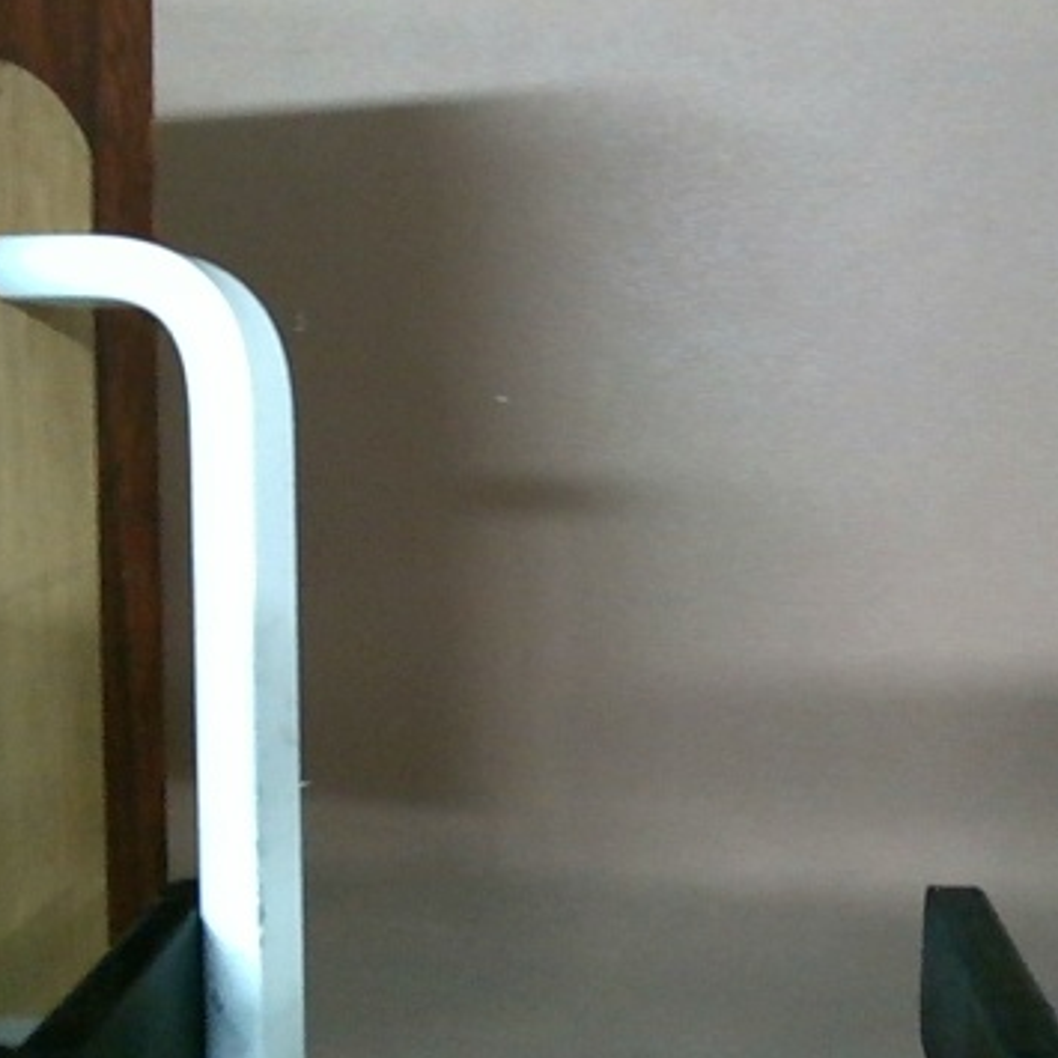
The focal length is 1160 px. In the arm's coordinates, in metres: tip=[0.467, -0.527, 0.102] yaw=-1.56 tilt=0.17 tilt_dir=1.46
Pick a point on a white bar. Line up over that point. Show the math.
White bar: at (248, 701)
Where the gripper would land: (693, 704)
Gap right in the image ≈ -0.030 m
Gap up in the image ≈ 0.039 m
Image right, in the arm's axes = (cos(yaw), sin(yaw)) = (cos(-1.56), sin(-1.56)) = (0.011, -1.000)
Image up, in the arm's axes = (-sin(yaw), cos(yaw)) = (1.000, 0.011)
Move = gap right × image right + gap up × image up = -0.030 × (0.011, -1.000) + 0.039 × (1.000, 0.011) = (0.039, 0.030) m
Goal = tip + move = (0.467, -0.527) + (0.039, 0.030) = (0.506, -0.497) m
Length of the move = √(0.039² + 0.030²) = 0.049 m
Lined up to begin with (within 0.02 m)? 0.049 ≥ 0.02, so no
